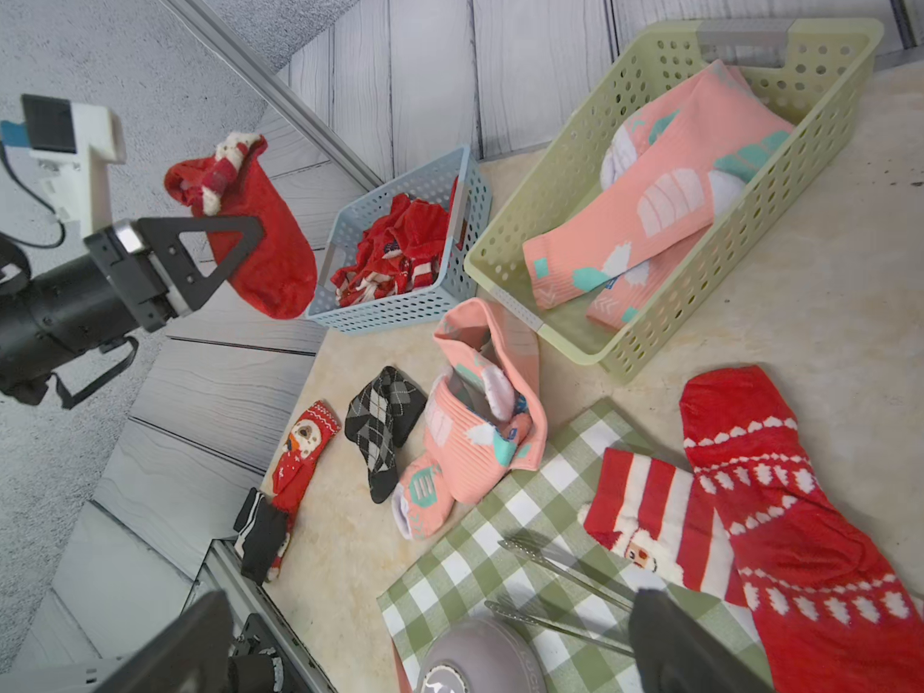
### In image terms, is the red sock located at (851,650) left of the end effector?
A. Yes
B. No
B

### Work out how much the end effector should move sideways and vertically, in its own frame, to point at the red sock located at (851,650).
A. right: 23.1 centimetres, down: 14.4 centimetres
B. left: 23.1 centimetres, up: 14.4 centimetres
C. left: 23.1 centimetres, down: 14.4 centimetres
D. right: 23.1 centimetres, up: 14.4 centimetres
A

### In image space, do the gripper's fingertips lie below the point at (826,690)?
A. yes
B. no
B

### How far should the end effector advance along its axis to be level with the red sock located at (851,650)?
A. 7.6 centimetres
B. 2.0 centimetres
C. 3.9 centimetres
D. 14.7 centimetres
A

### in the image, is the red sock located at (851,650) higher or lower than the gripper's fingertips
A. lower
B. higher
A

